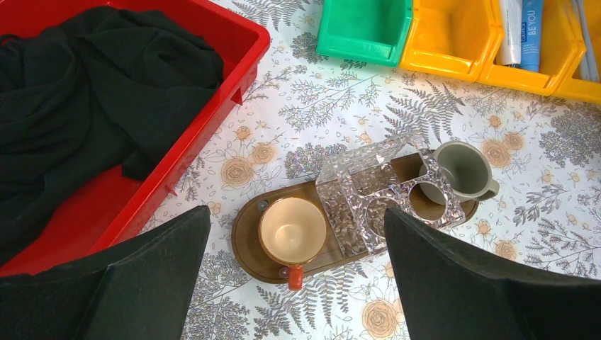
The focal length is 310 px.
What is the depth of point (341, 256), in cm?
32.9
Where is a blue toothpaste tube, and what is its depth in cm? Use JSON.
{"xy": [531, 33], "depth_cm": 46.6}
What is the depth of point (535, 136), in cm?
45.6
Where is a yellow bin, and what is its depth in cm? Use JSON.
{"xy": [453, 40], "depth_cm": 50.0}
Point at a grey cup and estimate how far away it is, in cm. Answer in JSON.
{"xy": [464, 164], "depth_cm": 35.5}
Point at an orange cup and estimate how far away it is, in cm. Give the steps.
Pixel: (293, 224)
Opposite edges: (259, 222), (318, 255)
Size in the image = sqrt((318 - 259)**2 + (255 - 222)**2) = 68 px
Actual size ~ 6.0 cm
Depth = focal length * actual size / size in the image = 310 * 6.0 / 68 = 27.4 cm
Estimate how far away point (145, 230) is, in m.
0.342
